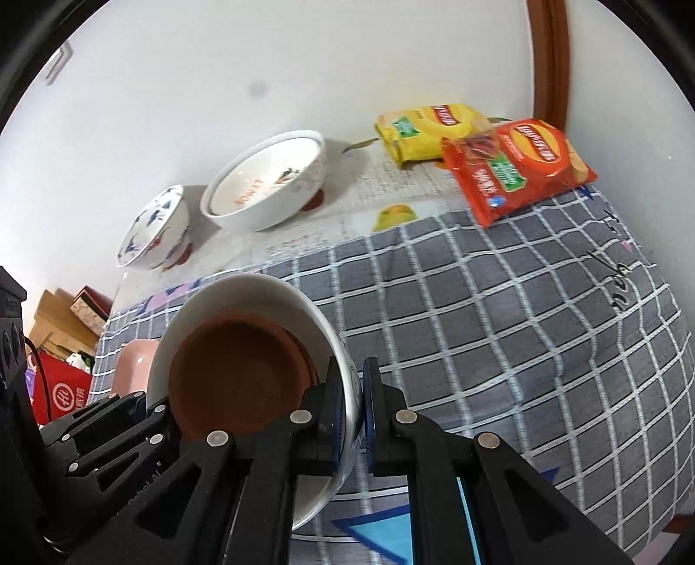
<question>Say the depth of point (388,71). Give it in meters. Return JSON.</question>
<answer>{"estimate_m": 0.312}</answer>
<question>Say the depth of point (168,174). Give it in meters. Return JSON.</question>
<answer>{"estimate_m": 0.382}</answer>
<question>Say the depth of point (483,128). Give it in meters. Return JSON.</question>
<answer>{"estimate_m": 0.293}</answer>
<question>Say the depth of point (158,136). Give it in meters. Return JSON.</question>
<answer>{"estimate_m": 0.316}</answer>
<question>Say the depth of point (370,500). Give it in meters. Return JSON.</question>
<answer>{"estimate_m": 0.161}</answer>
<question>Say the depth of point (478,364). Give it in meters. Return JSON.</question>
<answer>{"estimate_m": 0.192}</answer>
